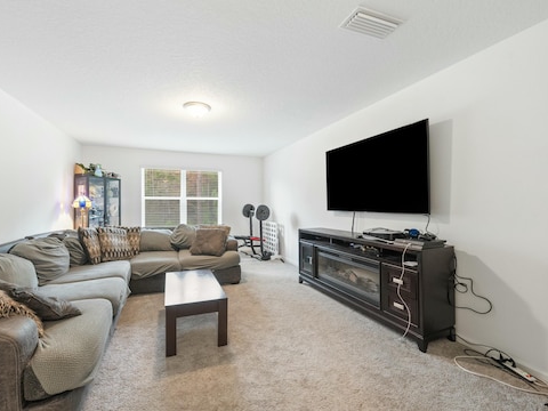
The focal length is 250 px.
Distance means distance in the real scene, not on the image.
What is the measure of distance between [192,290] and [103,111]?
256 centimetres

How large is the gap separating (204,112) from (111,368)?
265 centimetres

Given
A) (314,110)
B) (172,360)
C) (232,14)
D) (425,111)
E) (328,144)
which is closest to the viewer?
(232,14)

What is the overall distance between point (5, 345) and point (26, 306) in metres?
0.40

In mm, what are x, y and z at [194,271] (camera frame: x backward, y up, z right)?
(-2978, -806, -990)

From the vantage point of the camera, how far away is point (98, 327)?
4.91 feet

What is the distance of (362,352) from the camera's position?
203 centimetres

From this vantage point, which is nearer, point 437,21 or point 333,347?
point 437,21

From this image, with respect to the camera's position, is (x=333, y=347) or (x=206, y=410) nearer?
(x=206, y=410)

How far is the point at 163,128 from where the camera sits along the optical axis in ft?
12.4

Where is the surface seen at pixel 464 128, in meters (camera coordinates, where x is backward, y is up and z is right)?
(-2.22, 0.65, 1.58)

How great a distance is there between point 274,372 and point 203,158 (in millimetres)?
4932

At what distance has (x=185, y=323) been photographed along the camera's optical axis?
2.38m

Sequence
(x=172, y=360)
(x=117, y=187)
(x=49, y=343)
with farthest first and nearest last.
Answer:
(x=117, y=187) > (x=172, y=360) > (x=49, y=343)

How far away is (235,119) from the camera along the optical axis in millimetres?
3474

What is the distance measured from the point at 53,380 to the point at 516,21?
343 cm

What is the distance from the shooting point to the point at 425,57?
84.9 inches

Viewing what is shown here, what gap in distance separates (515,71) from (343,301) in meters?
2.49

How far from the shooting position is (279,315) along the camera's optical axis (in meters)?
2.62

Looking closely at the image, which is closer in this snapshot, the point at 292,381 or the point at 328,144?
the point at 292,381

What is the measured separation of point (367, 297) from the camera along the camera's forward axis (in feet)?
8.70

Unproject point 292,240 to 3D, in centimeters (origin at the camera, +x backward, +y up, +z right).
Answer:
(-485, -68, 33)

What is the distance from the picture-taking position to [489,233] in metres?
2.07
